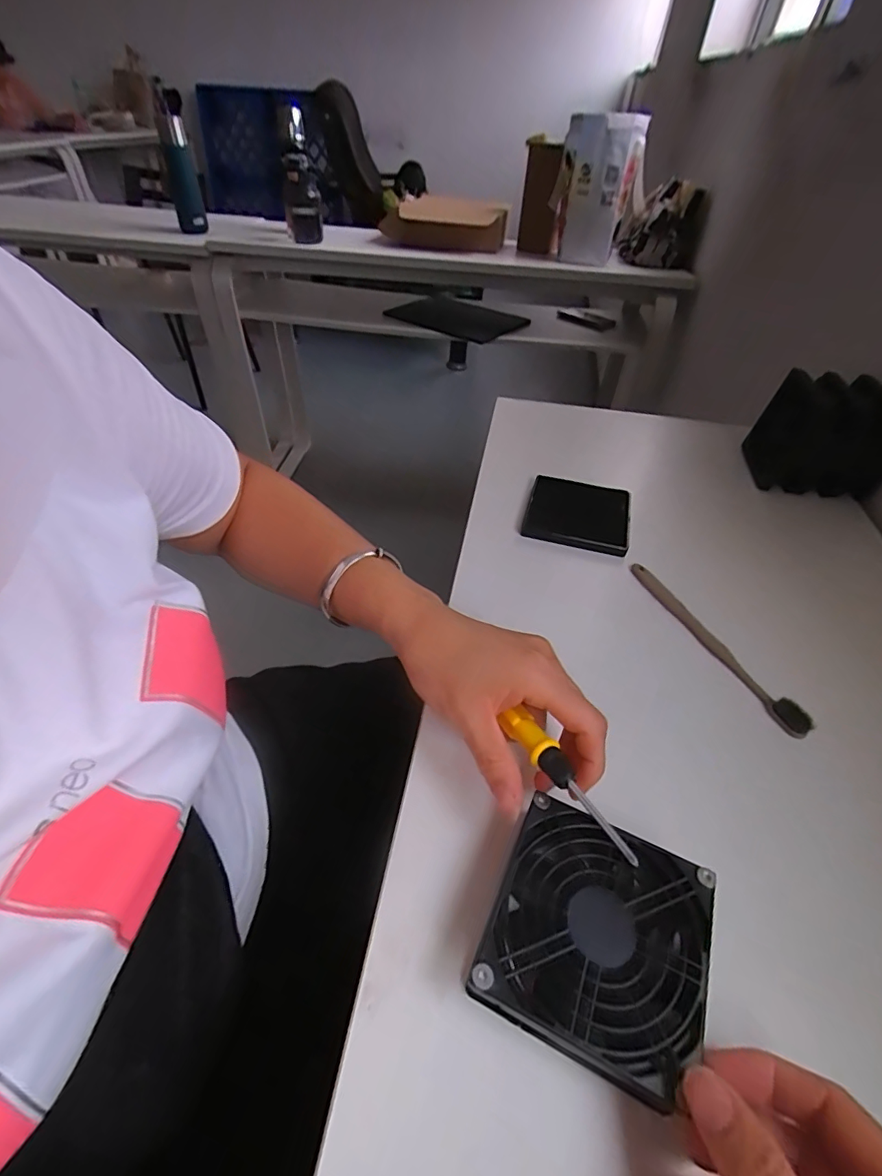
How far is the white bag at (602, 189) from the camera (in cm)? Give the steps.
Opposite edges: (611, 112), (581, 264)
True size parallel to the image plane: about 35.8 cm
Apparent size = sqrt((611 - 581)^2 + (264 - 112)^2) = 155 px
Focal length: about 510 px
Distance = focal length * true size / apparent size = 510 * 35.8 / 155 = 117.8 cm
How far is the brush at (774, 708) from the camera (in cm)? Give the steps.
Opposite edges: (637, 564), (807, 734)
True size parallel to the image plane: about 18.5 cm
Apparent size = sqrt((807 - 637)^2 + (734 - 564)^2) = 240 px
Distance = focal length * true size / apparent size = 510 * 18.5 / 240 = 39.3 cm
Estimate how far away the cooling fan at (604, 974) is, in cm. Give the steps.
Opposite edges: (483, 931), (705, 1035)
True size parallel to the image plane: about 11.5 cm
Apparent size = sqrt((705 - 483)^2 + (1035 - 931)^2) = 245 px
Distance = focal length * true size / apparent size = 510 * 11.5 / 245 = 23.9 cm
